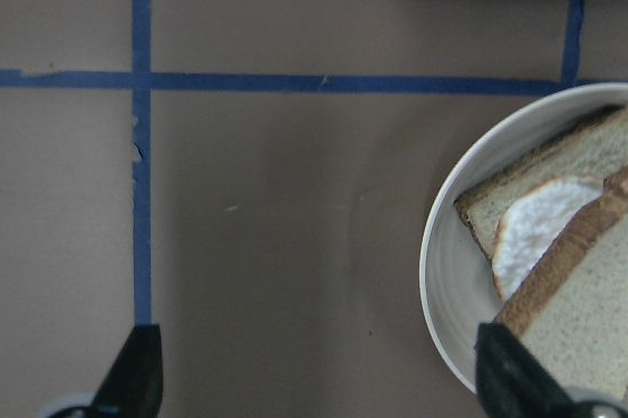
The gripper is, relative to the bread near [567, 312] in this image, on the left.
For the plate near [457, 294] to line up with the gripper, a person would need to move it in this view to the left.
